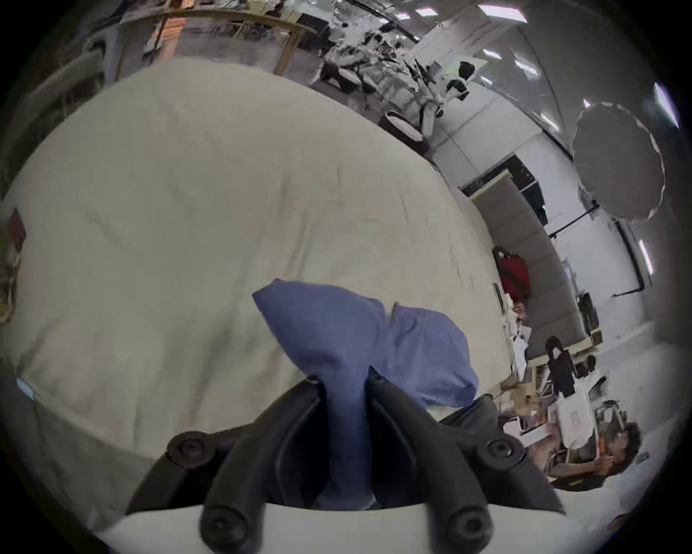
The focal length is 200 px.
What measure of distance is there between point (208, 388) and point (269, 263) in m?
0.17

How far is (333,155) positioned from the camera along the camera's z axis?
1.476 feet

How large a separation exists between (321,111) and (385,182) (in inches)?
14.80

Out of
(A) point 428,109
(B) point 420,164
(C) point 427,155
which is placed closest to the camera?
(B) point 420,164

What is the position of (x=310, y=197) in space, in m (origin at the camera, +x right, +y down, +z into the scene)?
(-0.064, -0.141, 0.341)

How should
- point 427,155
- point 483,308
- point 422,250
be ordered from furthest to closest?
point 427,155 > point 483,308 > point 422,250

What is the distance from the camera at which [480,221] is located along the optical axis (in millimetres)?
1077

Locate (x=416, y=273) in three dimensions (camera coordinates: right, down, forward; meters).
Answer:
(0.149, -0.009, 0.418)

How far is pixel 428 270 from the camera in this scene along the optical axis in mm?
454

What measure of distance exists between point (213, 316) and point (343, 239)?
22.9 cm

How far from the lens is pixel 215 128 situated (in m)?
0.29

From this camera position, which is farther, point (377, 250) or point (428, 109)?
point (428, 109)

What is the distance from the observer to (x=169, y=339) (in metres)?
0.15

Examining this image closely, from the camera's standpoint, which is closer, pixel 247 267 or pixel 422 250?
pixel 247 267

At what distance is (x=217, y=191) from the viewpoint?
24.6 cm

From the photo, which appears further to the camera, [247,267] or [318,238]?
[318,238]

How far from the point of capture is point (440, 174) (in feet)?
3.49

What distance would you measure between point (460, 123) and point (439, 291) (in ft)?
11.79

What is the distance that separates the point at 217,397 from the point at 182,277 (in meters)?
0.14

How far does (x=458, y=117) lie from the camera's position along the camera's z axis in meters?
2.40

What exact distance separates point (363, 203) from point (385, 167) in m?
0.27

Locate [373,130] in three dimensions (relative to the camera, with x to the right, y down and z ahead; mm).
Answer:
(123, -658, 760)

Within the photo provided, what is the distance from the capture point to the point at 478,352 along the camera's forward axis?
454mm
